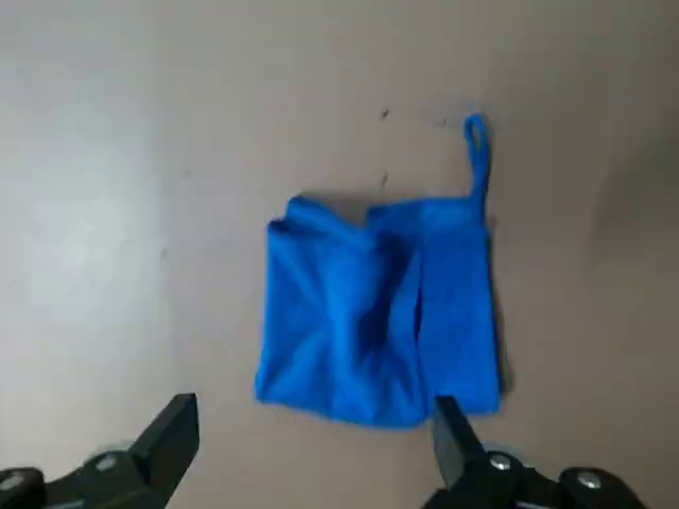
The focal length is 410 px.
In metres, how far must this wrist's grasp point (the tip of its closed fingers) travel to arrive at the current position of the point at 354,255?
0.092

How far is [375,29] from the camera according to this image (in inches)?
8.47

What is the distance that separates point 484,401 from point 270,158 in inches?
8.05

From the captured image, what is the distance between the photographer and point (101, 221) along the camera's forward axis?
0.262 m

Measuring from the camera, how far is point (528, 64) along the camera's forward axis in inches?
8.47

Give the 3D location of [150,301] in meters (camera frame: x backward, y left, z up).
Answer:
(-0.279, 0.130, -0.031)

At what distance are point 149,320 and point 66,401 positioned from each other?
4.19 inches

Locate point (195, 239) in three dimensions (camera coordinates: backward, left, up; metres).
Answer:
(-0.261, 0.092, 0.011)

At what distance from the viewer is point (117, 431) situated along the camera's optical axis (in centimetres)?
31.9

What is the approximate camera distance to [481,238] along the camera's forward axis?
0.798 feet

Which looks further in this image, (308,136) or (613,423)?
(613,423)

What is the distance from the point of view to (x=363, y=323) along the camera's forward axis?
244 millimetres

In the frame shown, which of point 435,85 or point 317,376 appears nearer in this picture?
point 435,85

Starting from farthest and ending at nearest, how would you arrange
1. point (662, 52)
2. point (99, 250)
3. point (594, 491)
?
point (99, 250) > point (662, 52) > point (594, 491)

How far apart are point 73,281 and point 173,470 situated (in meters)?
0.212

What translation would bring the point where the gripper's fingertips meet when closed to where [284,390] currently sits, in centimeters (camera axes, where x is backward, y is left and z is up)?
(-11.9, 2.9, -3.5)

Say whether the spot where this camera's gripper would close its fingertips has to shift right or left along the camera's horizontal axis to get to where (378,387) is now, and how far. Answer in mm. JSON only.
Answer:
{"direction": "right", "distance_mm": 32}

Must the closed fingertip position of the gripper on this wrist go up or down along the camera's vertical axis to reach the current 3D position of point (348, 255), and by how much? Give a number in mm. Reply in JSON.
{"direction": "up", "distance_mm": 55}

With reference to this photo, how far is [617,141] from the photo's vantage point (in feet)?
0.734

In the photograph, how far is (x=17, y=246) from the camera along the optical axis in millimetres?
272

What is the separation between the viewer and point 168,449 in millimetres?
115

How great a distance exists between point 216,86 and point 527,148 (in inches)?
7.01

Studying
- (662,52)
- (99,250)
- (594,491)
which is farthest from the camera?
(99,250)

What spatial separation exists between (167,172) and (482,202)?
189 millimetres

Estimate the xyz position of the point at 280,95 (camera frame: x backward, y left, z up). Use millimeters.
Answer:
(-230, 34, 90)

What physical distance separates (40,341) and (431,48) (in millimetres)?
327

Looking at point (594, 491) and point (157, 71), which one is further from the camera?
point (157, 71)
